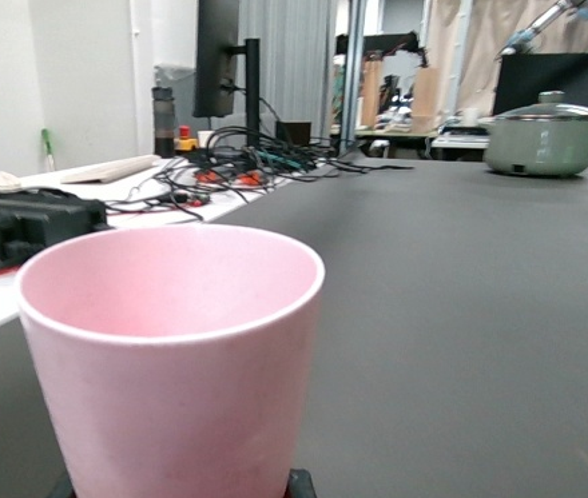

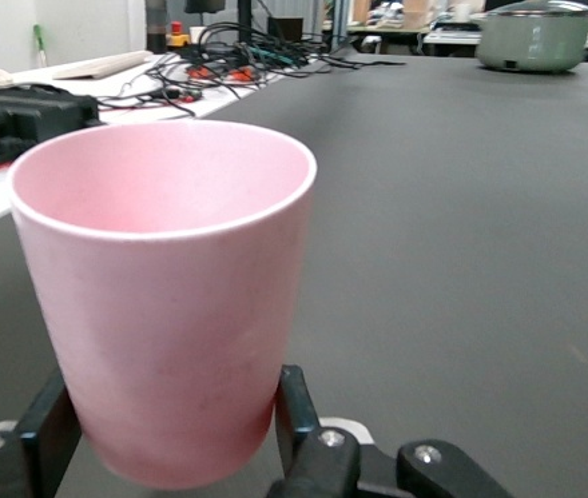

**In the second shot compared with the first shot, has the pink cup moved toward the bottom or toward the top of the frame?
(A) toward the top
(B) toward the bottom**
A

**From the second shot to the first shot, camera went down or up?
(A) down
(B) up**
B

